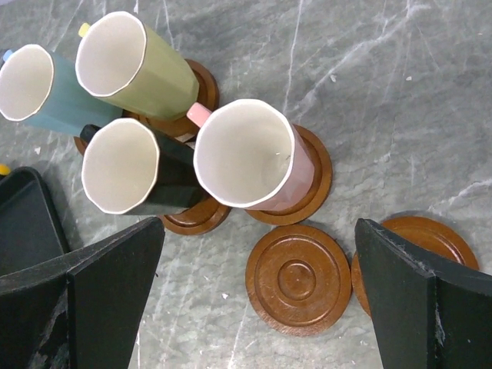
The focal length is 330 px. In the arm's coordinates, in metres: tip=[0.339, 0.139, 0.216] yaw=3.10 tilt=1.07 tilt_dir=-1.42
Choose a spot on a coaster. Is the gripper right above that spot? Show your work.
Coaster: pixel (298, 287)
Where the gripper would land: (335, 233)
Offset right in the picture ≈ -0.039 m
Offset up in the picture ≈ -0.055 m
Picture right, in the arm's axes = (cos(yaw), sin(yaw)) = (cos(3.10), sin(3.10)) = (-0.999, 0.042)
Picture up, in the arm's axes = (-sin(yaw), cos(yaw)) = (-0.042, -0.999)
Move = offset right × picture right + offset up × picture up = -0.039 × (-0.999, 0.042) + (-0.055) × (-0.042, -0.999) = (0.041, 0.053) m
New position = tip + move = (0.339, 0.139) + (0.041, 0.053) = (0.380, 0.192) m
Length of the move = √(0.041² + 0.053²) = 0.067 m
Lined up (within 0.02 m)? 0.067 ≥ 0.02, so no
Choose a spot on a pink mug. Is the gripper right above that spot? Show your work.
Pink mug: pixel (253, 165)
Where the gripper would land: (335, 233)
Offset right in the picture ≈ -0.074 m
Offset up in the picture ≈ 0.067 m
Picture right, in the arm's axes = (cos(yaw), sin(yaw)) = (cos(3.10), sin(3.10)) = (-0.999, 0.042)
Picture up, in the arm's axes = (-sin(yaw), cos(yaw)) = (-0.042, -0.999)
Move = offset right × picture right + offset up × picture up = -0.074 × (-0.999, 0.042) + 0.067 × (-0.042, -0.999) = (0.071, -0.070) m
New position = tip + move = (0.339, 0.139) + (0.071, -0.070) = (0.410, 0.069) m
Length of the move = √(0.071² + (-0.070)²) = 0.100 m
Lined up (within 0.02 m)? 0.100 ≥ 0.02, so no
